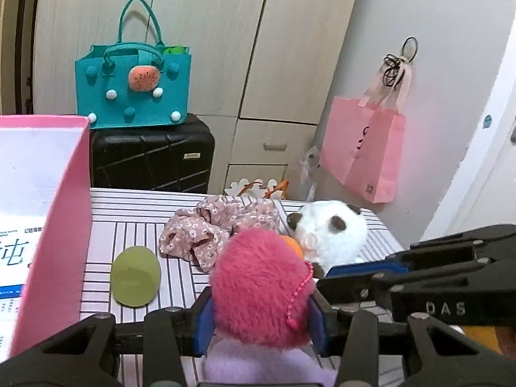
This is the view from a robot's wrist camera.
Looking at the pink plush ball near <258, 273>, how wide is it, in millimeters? ~46 millimeters
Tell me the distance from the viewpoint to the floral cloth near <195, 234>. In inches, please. ~10.7 inches
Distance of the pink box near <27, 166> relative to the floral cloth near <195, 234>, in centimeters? ~17.2 centimeters
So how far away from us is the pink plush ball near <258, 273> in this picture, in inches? ~5.6 inches
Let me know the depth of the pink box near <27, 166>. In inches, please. ~9.3 inches
